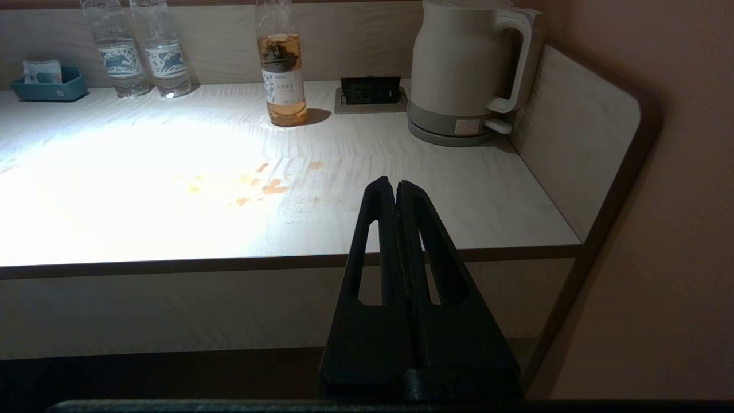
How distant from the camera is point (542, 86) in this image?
44.5 centimetres

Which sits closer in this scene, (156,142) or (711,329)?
(711,329)

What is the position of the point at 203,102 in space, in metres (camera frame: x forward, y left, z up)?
(0.704, 0.314, 0.199)

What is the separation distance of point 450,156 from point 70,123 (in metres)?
0.652

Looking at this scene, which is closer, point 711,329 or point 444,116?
point 711,329

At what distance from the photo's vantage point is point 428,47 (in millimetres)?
502

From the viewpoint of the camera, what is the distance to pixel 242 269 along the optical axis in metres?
0.384

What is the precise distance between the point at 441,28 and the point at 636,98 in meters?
0.254

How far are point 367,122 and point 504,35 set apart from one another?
0.244 metres

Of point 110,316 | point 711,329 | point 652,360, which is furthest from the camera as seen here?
point 110,316

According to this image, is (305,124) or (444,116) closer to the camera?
(444,116)

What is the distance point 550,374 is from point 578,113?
356 millimetres

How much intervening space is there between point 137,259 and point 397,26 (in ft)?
1.999

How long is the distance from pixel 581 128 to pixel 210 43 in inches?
26.87

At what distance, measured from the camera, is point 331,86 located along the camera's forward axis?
2.471 feet

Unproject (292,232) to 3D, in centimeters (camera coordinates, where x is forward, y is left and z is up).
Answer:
(40.6, 8.3, -2.8)

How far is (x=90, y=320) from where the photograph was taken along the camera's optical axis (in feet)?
1.388

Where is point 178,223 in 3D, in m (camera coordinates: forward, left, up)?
(0.420, 0.216, -0.020)

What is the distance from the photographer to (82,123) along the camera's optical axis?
0.637 metres

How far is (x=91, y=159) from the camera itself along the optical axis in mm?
537

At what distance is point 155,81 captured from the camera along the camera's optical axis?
72.0 cm

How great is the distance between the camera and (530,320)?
0.466 meters

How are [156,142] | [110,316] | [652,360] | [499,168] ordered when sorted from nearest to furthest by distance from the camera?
[652,360]
[110,316]
[499,168]
[156,142]
